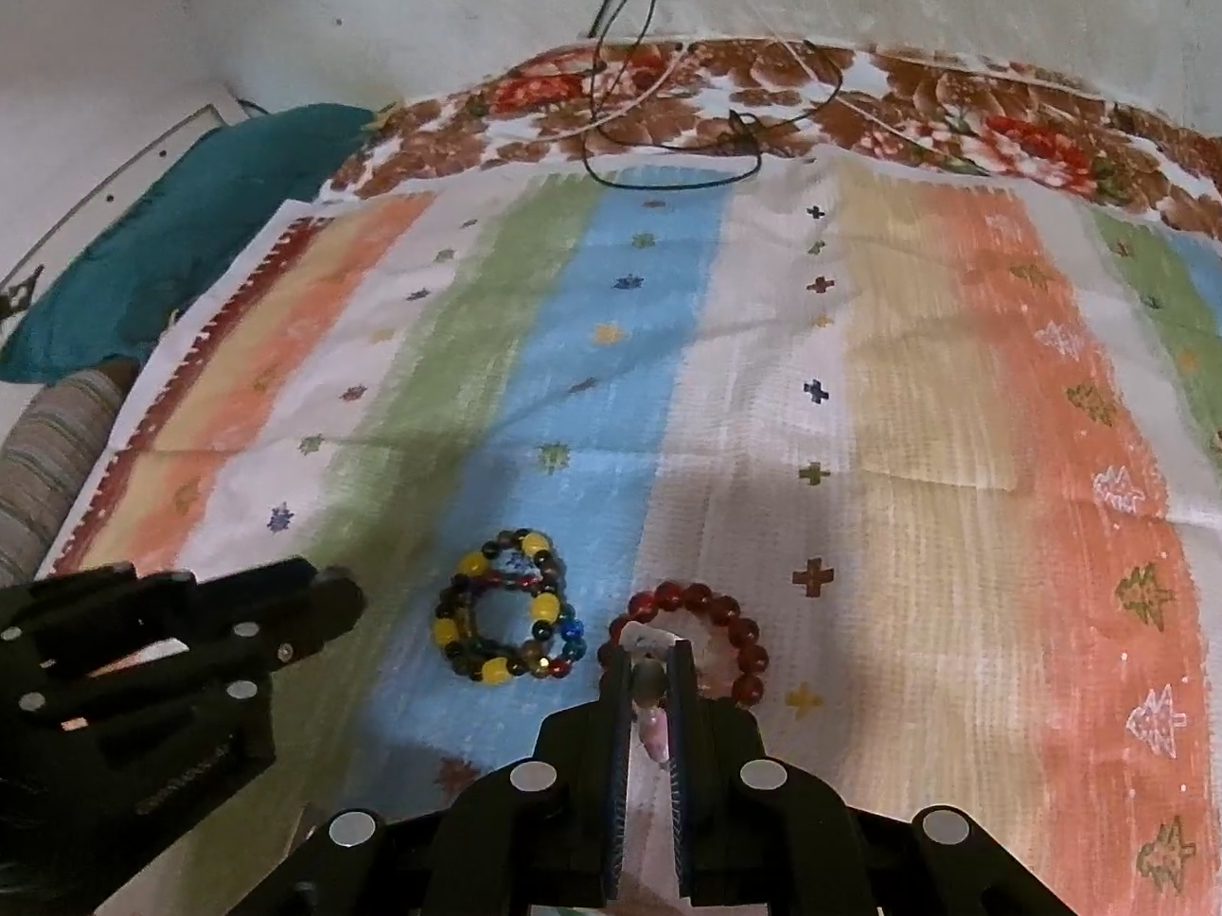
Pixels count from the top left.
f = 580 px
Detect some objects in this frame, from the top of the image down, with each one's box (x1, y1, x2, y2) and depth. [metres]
black and yellow bracelet: [432, 529, 587, 684], 0.287 m
red bead bracelet: [597, 580, 770, 708], 0.250 m

